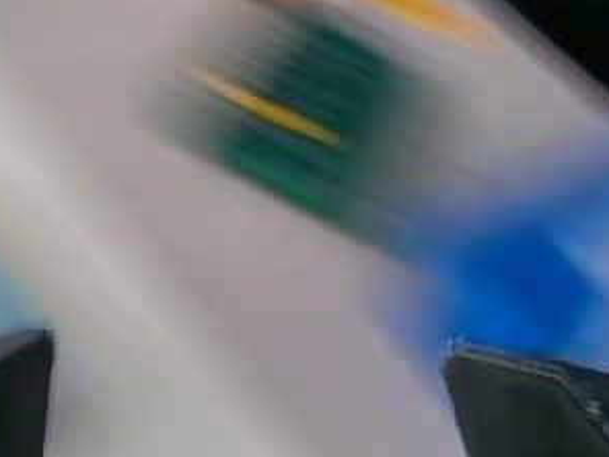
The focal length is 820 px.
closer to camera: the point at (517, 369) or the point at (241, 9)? the point at (517, 369)
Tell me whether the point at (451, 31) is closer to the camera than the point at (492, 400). no
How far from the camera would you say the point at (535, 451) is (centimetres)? 8.3 centimeters
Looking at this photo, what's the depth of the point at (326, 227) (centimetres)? 37.3 centimeters
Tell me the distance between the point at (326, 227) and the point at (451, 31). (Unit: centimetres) 25.2 centimeters
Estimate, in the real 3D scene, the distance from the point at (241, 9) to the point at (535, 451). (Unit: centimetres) 41.8 centimeters
